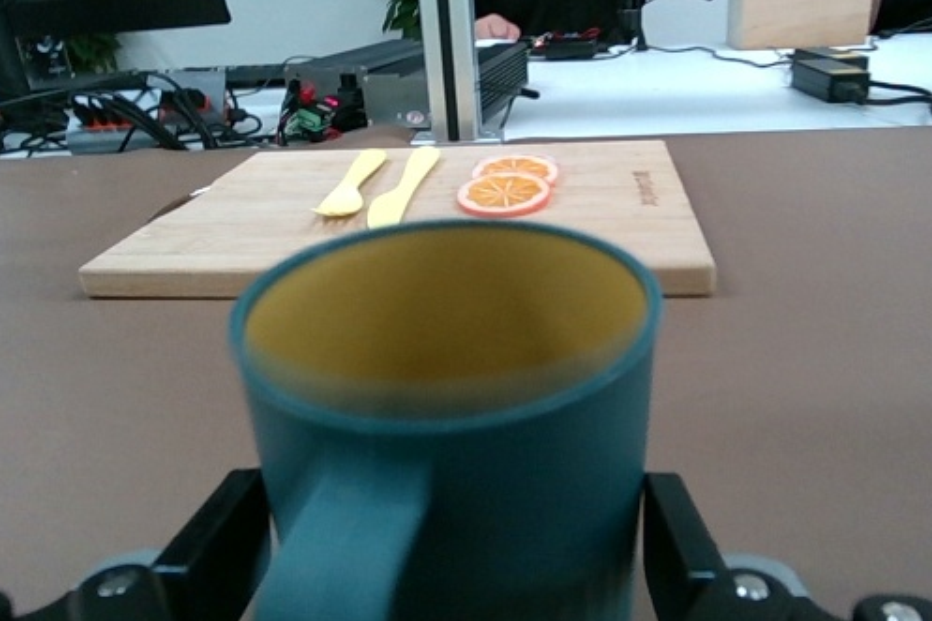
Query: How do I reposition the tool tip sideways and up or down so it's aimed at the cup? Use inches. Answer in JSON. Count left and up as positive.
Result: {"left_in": 0.1, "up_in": 1.2}
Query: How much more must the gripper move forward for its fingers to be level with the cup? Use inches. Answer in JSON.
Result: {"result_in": 0.6}
